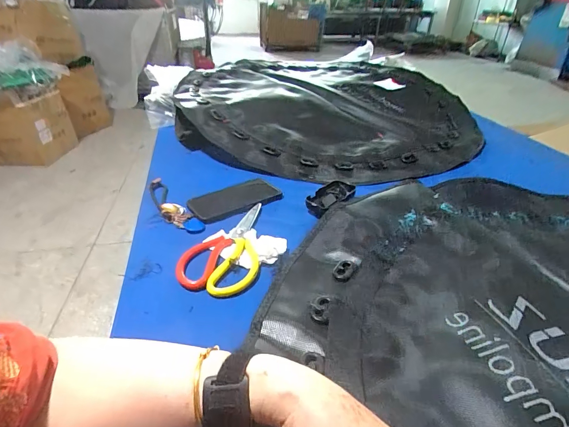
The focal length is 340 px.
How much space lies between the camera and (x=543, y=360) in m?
0.33

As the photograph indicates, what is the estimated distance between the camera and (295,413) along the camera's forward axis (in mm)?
232

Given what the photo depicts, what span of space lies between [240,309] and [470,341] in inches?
10.20

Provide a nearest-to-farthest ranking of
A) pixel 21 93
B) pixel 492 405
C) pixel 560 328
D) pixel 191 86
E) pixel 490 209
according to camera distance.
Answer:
pixel 492 405
pixel 560 328
pixel 490 209
pixel 191 86
pixel 21 93

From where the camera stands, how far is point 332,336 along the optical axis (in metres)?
0.38

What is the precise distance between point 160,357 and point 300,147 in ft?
1.95

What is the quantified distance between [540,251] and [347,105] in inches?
27.79

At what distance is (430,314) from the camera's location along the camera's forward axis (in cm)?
39.6

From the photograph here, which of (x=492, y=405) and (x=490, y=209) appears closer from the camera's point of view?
(x=492, y=405)

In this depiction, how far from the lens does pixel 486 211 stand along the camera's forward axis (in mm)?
588

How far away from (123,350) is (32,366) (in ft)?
0.21

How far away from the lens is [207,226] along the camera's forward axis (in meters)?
0.56

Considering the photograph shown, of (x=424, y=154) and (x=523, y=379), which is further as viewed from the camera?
(x=424, y=154)

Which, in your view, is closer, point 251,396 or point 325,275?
point 251,396

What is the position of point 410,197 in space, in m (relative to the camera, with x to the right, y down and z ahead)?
(0.223, -0.029, 0.598)

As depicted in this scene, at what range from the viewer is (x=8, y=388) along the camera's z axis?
23.2 cm

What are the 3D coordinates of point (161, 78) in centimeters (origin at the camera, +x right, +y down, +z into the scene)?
(-46.1, -50.7, 127.0)

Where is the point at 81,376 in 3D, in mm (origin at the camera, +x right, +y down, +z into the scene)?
(-170, 136, 284)

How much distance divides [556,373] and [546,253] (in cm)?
25.7

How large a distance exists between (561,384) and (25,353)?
1.497 feet

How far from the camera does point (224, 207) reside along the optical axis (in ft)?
2.03

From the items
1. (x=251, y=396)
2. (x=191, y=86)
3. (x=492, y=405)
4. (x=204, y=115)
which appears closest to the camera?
(x=251, y=396)

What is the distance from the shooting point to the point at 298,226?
22.06 inches
